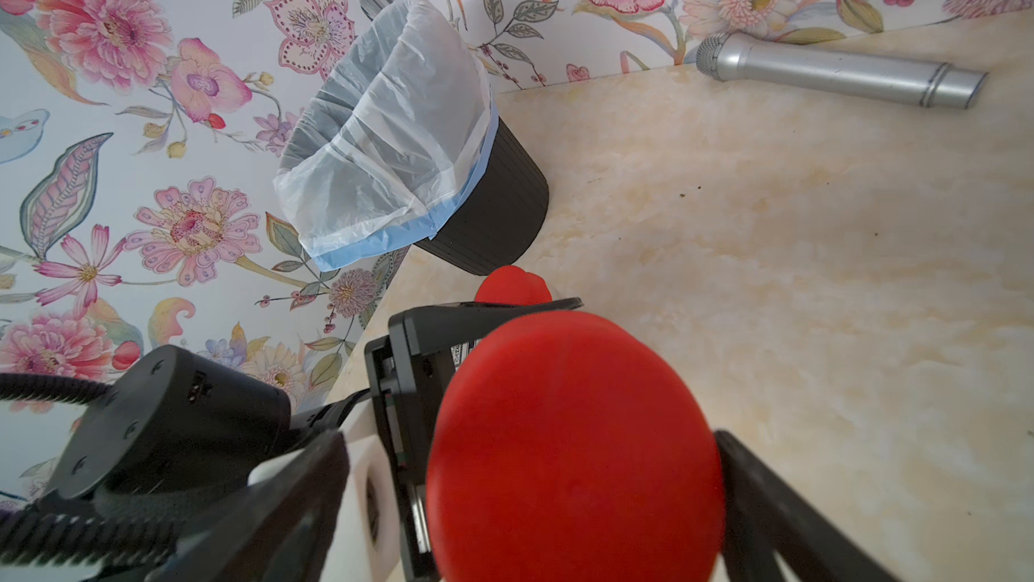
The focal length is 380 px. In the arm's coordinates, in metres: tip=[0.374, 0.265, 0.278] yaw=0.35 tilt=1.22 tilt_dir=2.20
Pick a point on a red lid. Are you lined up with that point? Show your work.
Red lid: at (574, 459)
Going straight down, the gripper lands at: (525, 460)
Error right in the picture ≈ 0.019 m
Error up in the picture ≈ -0.004 m
Picture right, in the arm's axes = (cos(yaw), sin(yaw)) = (cos(0.35), sin(0.35)) = (0.939, 0.343)
Picture up, in the arm's axes = (-sin(yaw), cos(yaw)) = (-0.343, 0.939)
Move = error right · picture right + error up · picture up = 0.019 · (0.939, 0.343) + (-0.004) · (-0.343, 0.939) = (0.019, 0.003) m
New position = tip + move = (0.374, 0.265) + (0.019, 0.003) = (0.393, 0.268) m
Distance to move = √(0.019² + 0.003²) = 0.019 m
Lined up (within 0.02 m)? 0.019 < 0.02, so yes
